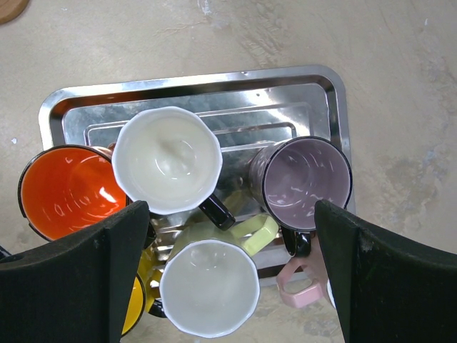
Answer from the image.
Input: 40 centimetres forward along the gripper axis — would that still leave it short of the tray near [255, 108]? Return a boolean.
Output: False
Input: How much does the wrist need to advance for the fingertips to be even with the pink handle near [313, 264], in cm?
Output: ~2.2 centimetres
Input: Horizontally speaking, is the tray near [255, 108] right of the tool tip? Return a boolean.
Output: True
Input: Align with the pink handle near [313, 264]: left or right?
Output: Right
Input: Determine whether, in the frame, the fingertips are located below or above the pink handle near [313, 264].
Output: Above
